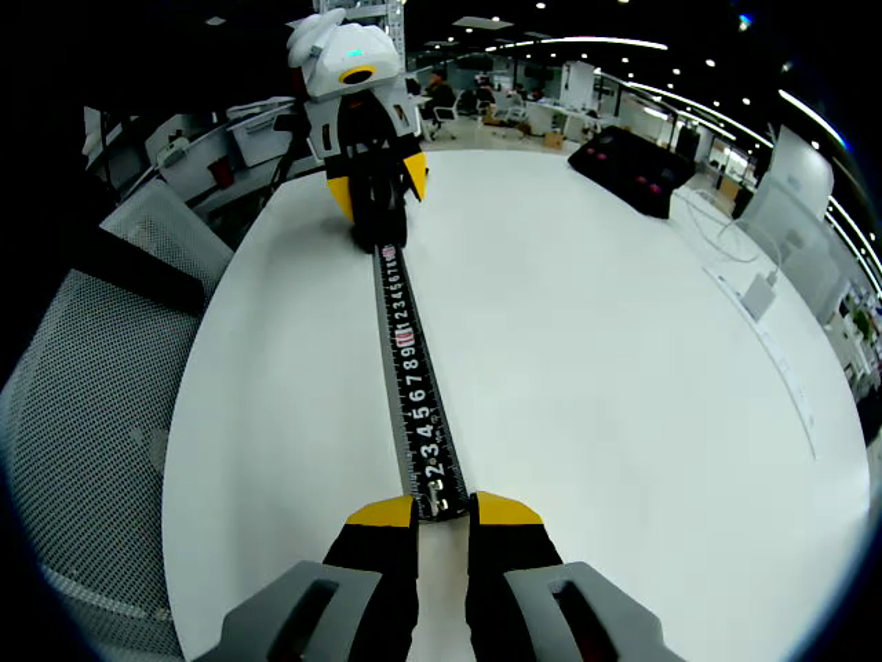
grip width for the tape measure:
3 cm
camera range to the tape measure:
14 cm
